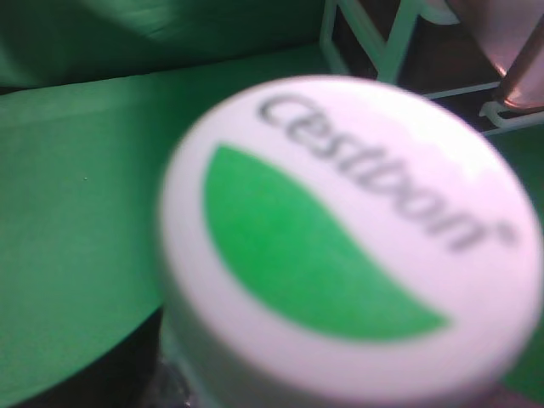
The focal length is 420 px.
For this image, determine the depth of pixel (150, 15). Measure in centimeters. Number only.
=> 53.9
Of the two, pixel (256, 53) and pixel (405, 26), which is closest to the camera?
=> pixel (405, 26)
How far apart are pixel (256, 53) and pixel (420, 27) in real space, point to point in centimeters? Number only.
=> 30.7
